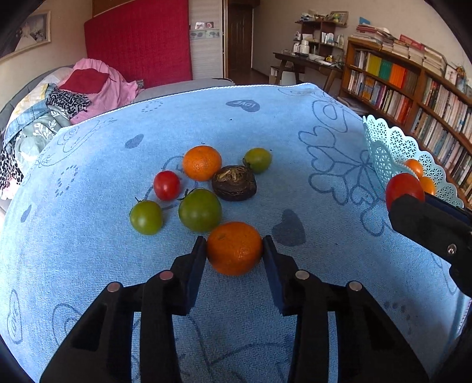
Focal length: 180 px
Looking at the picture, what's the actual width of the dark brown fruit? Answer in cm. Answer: 4.0 centimetres
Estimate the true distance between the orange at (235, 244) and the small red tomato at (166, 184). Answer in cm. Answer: 8.8 centimetres
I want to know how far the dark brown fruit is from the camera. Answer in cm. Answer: 16.0 centimetres
